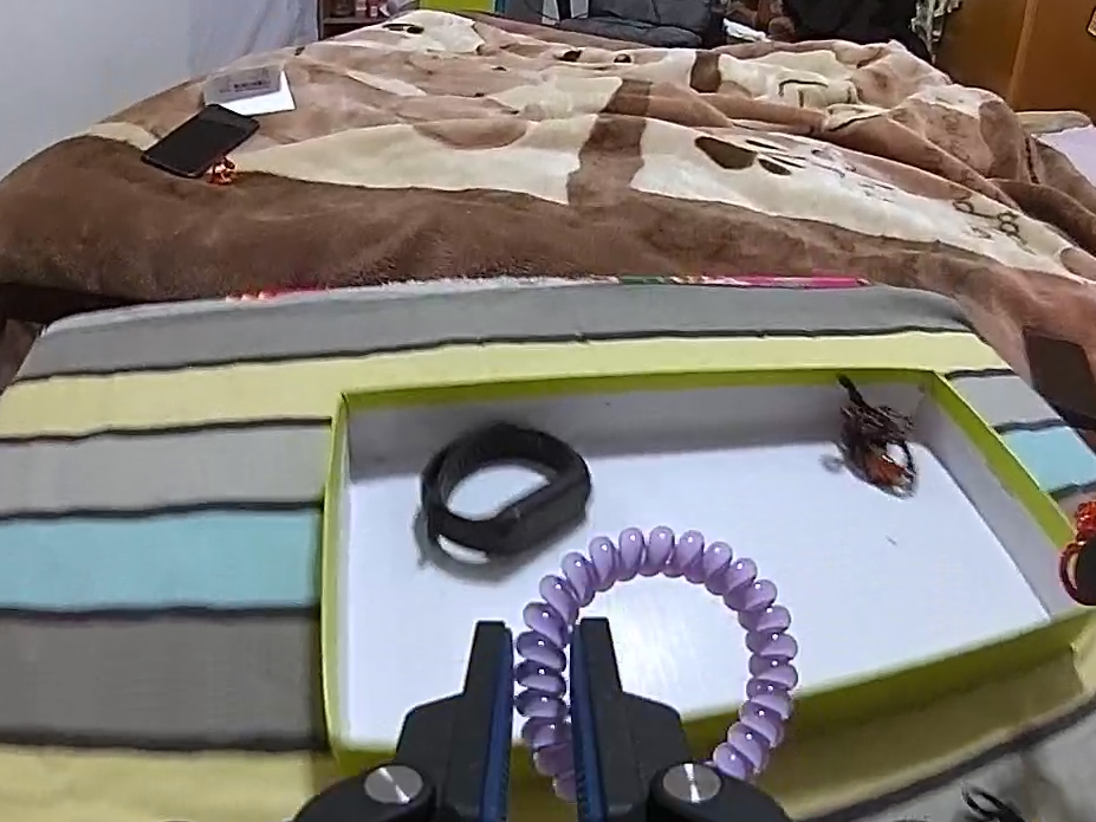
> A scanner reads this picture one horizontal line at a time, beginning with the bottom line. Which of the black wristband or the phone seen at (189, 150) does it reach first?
The black wristband.
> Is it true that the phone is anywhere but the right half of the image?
Yes.
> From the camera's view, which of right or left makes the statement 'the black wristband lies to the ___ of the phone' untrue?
Left.
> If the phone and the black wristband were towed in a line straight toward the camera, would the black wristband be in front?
Yes.
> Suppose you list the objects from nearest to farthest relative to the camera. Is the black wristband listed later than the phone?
No.
